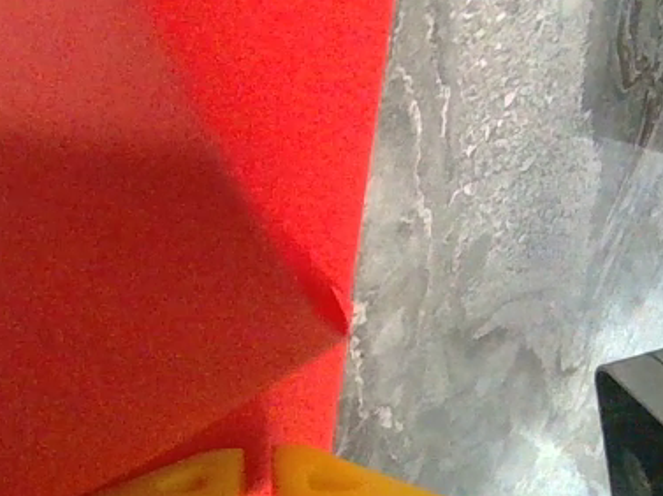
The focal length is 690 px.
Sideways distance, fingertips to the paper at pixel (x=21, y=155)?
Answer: Left 1.8 centimetres.
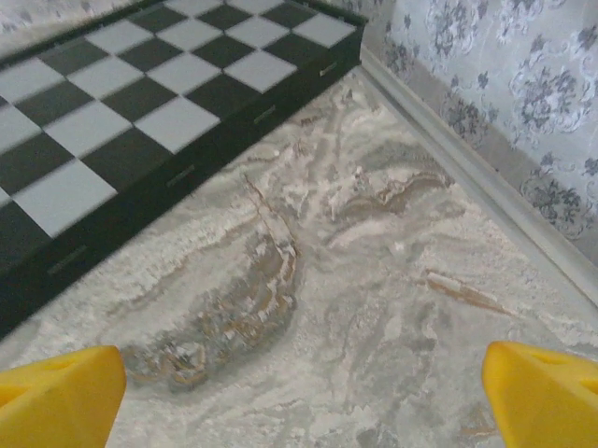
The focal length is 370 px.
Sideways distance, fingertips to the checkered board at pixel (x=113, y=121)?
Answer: Left 12.2 centimetres.
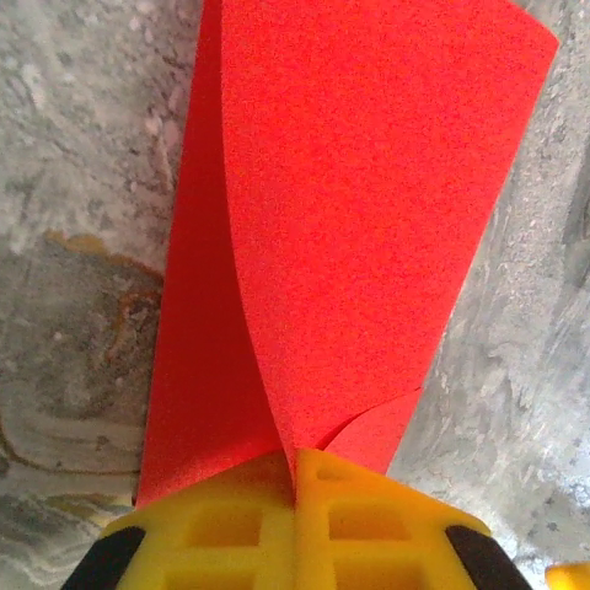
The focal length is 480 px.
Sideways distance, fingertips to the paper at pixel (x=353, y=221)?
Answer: Right 1.2 centimetres.
